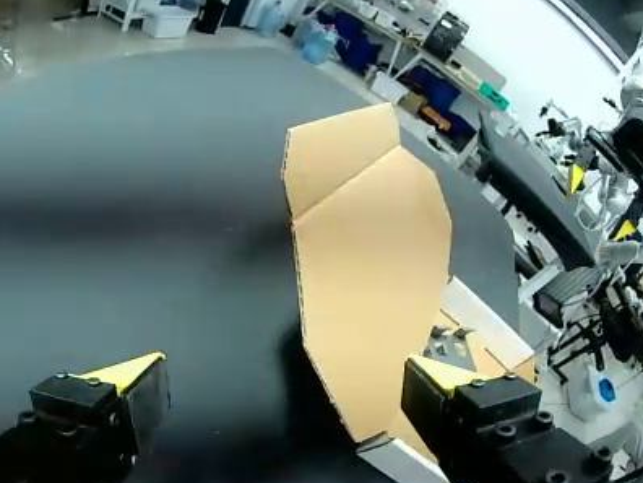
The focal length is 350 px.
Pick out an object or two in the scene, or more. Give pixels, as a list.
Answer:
- cardboard lid (374, 248)

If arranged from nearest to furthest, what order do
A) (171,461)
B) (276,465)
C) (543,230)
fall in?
1. (171,461)
2. (276,465)
3. (543,230)

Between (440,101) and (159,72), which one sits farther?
(440,101)

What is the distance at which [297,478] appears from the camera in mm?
171

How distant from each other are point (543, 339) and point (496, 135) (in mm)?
1144

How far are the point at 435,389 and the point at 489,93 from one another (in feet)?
14.980

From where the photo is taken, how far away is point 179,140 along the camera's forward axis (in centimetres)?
32.1

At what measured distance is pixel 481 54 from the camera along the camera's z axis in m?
3.811

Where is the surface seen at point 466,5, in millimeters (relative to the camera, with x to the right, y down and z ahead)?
(2078, -3166, 3564)

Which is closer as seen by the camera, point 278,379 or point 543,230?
point 278,379

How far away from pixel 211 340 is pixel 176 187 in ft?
0.469

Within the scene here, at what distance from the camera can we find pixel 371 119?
0.735ft

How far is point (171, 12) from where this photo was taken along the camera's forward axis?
7.477 ft

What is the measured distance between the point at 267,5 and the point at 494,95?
2976 millimetres

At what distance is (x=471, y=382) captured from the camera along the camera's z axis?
8.2 centimetres

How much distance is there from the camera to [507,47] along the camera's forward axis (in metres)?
3.600

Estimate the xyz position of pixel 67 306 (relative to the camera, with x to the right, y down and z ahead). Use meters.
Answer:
(-0.155, 0.041, 0.166)

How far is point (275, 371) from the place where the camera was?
0.214m
